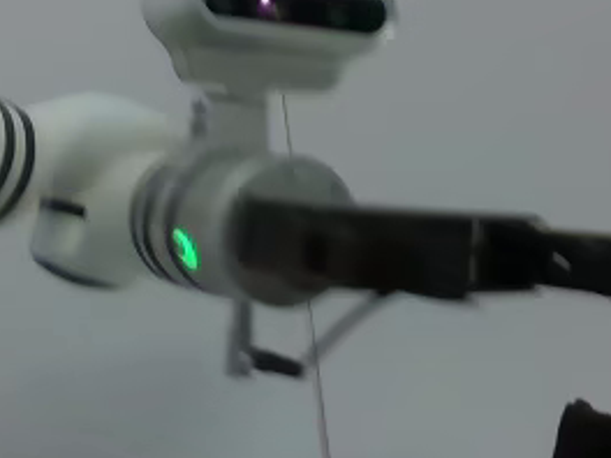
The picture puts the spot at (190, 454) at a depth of 858mm.
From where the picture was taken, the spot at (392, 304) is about 867mm away.
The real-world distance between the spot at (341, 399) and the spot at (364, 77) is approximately 199mm.
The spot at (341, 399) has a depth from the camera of 870mm.
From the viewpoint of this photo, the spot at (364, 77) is 850mm away.
